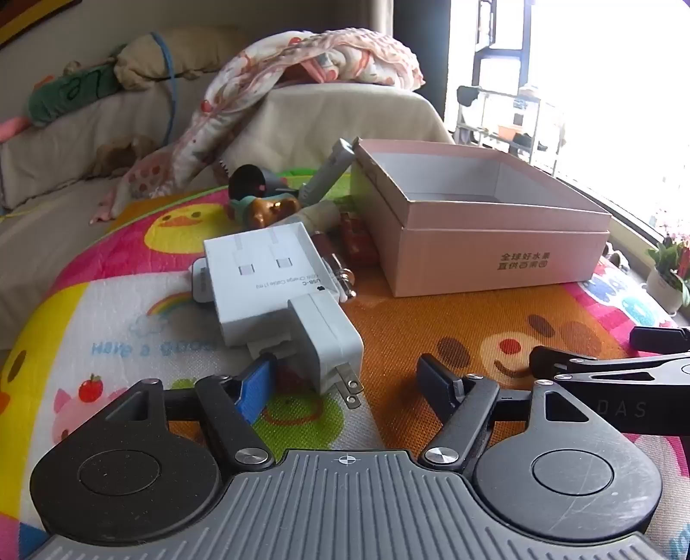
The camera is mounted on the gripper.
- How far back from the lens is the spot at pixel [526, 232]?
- It's 19.8 cm away.
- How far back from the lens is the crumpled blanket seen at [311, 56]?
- It's 39.0 cm away.
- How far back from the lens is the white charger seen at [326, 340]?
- It's 13.9 cm away.
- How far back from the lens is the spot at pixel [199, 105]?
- It's 42.5 cm away.
